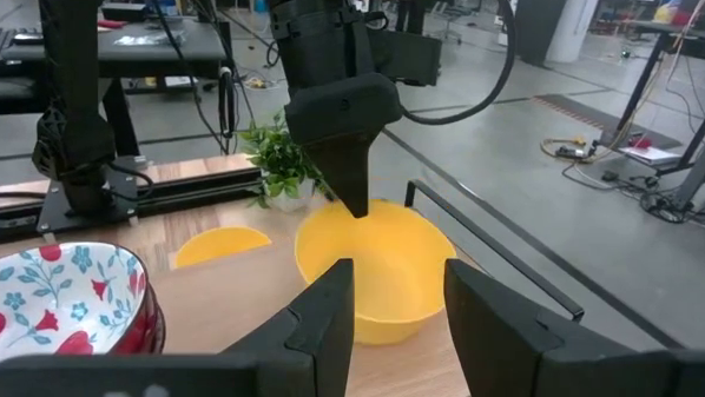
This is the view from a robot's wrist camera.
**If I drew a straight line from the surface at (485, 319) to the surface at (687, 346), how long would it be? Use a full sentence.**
The estimated distance from the surface at (687, 346) to the surface at (485, 319) is 1971 mm.

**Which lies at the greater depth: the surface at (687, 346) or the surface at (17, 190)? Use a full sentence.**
Measured from the camera, the farther of the surface at (687, 346) and the surface at (17, 190) is the surface at (687, 346).

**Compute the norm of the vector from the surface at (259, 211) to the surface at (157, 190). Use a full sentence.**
The distance of the surface at (259, 211) from the surface at (157, 190) is about 183 mm.

